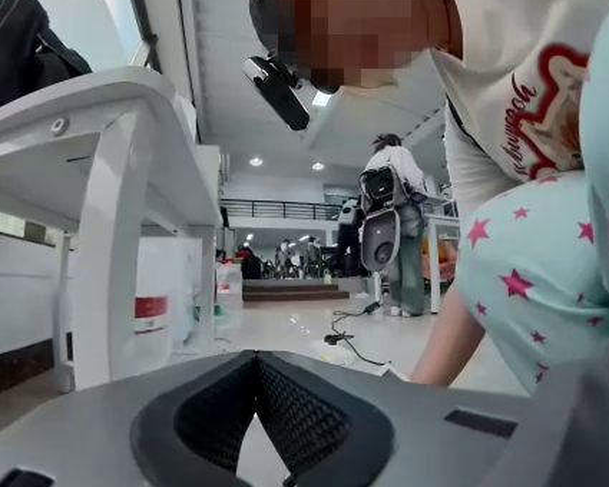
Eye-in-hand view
1. Along the viewing direction, how far away is the spot at <242, 136>, in m? Tell me briefly.
3.66 metres or so.
2. If I'm looking through this camera, how far away is the spot at <403, 103>, in m? Answer in a sentence.
That's 3.14 metres.
3. camera to the spot at <255, 152> distance pls
Answer in m. Answer in a sentence.
I'd estimate 4.23 metres.
